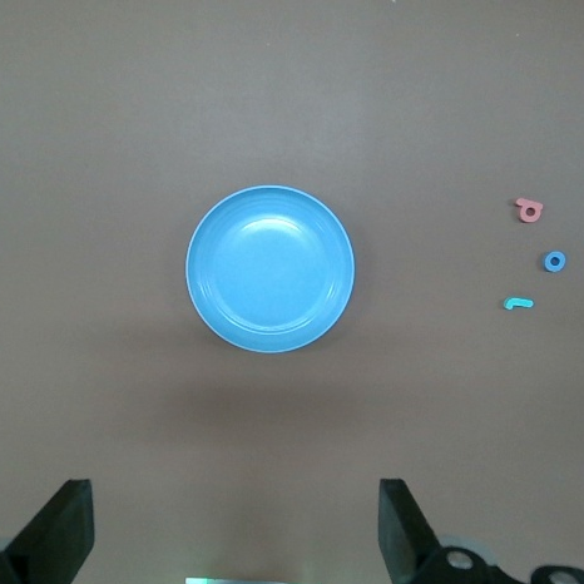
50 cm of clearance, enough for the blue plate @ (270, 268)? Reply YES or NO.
YES
